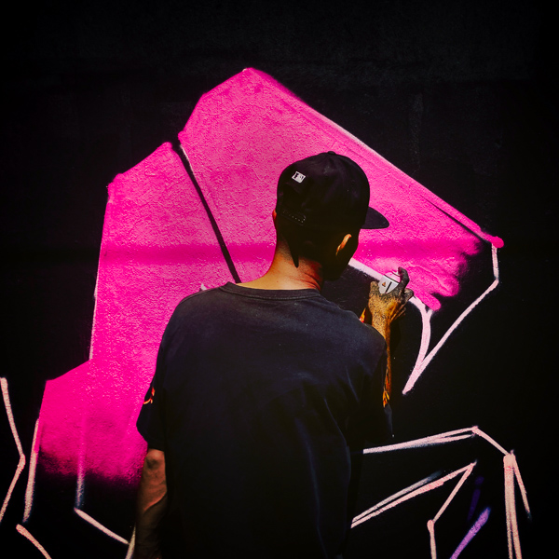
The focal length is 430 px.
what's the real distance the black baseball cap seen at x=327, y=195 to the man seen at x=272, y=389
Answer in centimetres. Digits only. 42.3
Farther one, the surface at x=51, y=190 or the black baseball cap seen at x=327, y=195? surface at x=51, y=190
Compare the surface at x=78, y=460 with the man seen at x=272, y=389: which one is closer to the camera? man seen at x=272, y=389
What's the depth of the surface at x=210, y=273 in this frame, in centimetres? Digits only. 129.3
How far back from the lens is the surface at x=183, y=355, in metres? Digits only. 0.900
